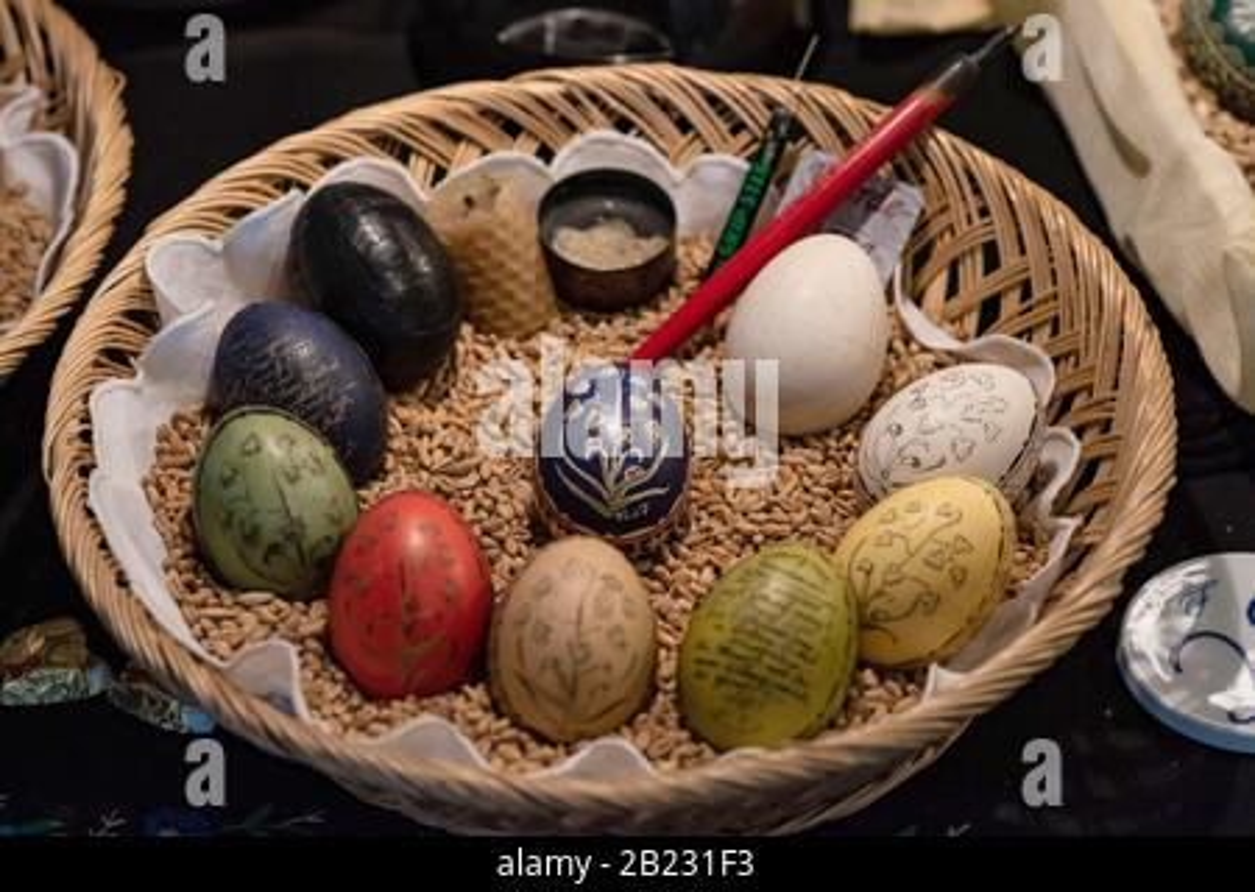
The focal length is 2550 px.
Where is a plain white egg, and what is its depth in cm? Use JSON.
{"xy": [812, 333], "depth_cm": 74.9}
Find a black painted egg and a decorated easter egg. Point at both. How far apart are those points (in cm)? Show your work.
Black painted egg: pixel (377, 277), depth ≈ 75.1 cm
Decorated easter egg: pixel (408, 597), depth ≈ 67.6 cm
Offset in the image plane ≈ 9.1 cm
Depth offset = 75.1 - 67.6 = 7.5 cm
Straight-line distance = √(offset in the image plane² + depth offset²) = √(9.1² + 7.5²) = 11.8 cm
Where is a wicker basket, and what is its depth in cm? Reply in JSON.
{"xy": [957, 285], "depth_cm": 81.6}
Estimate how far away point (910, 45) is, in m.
0.921
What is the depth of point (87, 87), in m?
0.825
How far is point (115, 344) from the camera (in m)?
0.757
